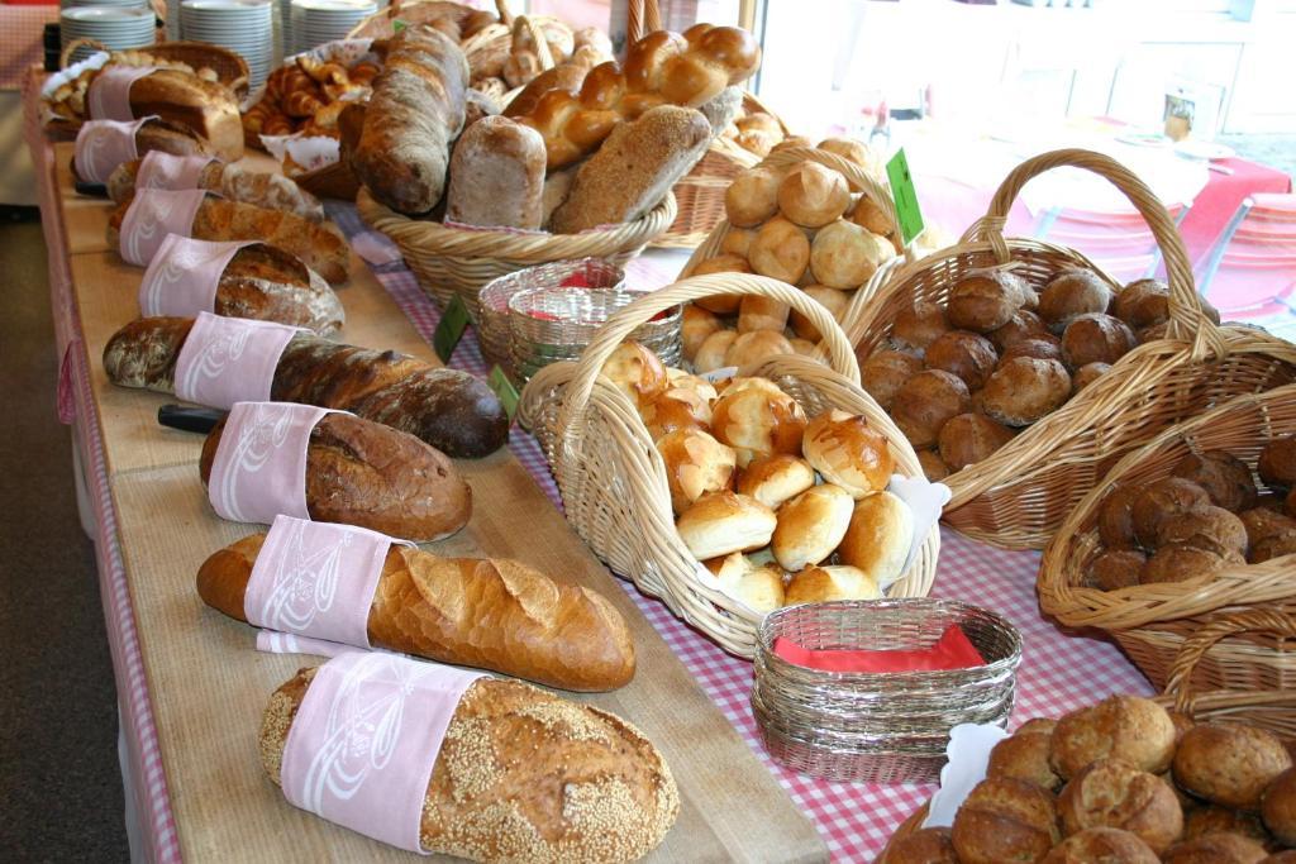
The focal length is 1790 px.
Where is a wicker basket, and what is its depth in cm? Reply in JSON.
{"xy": [635, 468], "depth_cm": 137.8}
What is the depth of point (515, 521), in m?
1.626
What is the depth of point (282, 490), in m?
1.537
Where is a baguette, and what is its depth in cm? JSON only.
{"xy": [467, 615], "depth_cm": 136.6}
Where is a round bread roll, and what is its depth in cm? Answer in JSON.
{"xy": [1114, 736], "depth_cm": 108.8}
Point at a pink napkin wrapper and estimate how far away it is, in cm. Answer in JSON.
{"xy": [371, 743], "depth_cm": 119.6}
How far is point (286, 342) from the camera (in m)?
1.779
